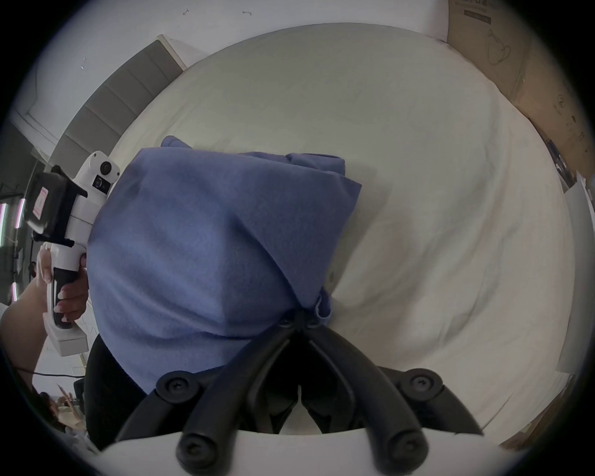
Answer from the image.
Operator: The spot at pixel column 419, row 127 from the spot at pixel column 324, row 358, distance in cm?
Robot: About 17 centimeters
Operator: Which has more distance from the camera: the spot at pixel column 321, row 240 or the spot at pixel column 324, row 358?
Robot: The spot at pixel column 321, row 240
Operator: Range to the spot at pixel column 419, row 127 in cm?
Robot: About 10 centimeters
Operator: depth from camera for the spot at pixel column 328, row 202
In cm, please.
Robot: About 10 centimeters
